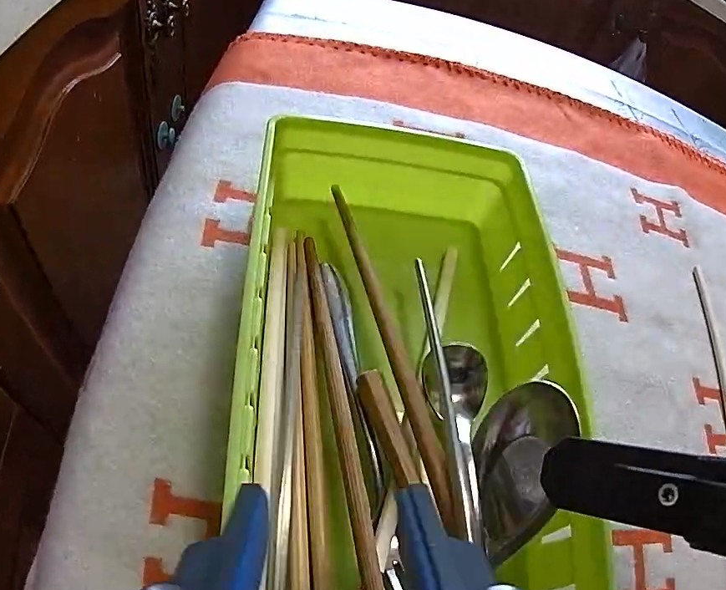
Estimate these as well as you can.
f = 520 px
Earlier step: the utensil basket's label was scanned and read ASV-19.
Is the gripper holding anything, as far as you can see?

The blue fingertips are open over the basket, and nothing is clearly held between them.

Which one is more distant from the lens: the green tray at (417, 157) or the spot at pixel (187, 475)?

The green tray at (417, 157).

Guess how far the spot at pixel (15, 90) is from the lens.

25.5 cm.

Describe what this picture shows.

A green plastic basket holding chopsticks and metal spoons sits on a white cloth with orange H patterns, with blue gripper fingertips at the bottom of the view.

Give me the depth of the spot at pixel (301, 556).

14.9 cm.

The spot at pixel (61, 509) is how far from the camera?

14.8 cm.

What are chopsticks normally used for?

Picking up and eating food

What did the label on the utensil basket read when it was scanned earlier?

The label read ASV-19.

